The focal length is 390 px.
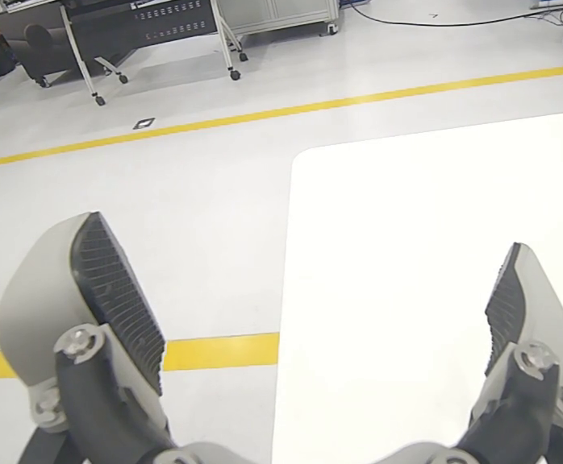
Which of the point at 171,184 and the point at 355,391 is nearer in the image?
the point at 355,391

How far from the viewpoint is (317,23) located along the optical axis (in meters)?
3.222

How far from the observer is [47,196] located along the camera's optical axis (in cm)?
218.7

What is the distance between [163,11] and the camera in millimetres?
2601

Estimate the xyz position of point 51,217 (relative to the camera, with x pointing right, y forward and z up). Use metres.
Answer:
(-1.151, 2.027, 0.071)

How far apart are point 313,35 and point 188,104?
1211mm

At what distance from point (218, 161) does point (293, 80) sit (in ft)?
2.962

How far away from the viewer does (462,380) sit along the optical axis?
0.268 m

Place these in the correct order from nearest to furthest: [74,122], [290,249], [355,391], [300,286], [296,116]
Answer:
[355,391]
[300,286]
[290,249]
[296,116]
[74,122]

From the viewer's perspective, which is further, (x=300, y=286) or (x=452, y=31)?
(x=452, y=31)

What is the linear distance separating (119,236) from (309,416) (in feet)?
5.455

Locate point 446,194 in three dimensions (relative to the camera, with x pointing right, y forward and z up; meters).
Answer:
(0.177, 0.399, 0.040)

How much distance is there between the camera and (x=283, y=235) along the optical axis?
1.523 metres

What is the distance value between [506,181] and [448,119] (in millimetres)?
1603

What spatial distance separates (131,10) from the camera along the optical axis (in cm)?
261.6

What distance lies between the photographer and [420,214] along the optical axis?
389mm

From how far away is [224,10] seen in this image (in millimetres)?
2952

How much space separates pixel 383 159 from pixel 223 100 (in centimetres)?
226.8

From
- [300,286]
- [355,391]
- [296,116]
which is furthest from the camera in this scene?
[296,116]

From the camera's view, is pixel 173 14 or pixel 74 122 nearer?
pixel 173 14

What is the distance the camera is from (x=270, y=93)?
245.5 cm

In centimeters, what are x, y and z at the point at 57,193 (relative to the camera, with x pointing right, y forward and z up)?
(-120.7, 218.4, 20.7)

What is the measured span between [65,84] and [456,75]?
3319mm
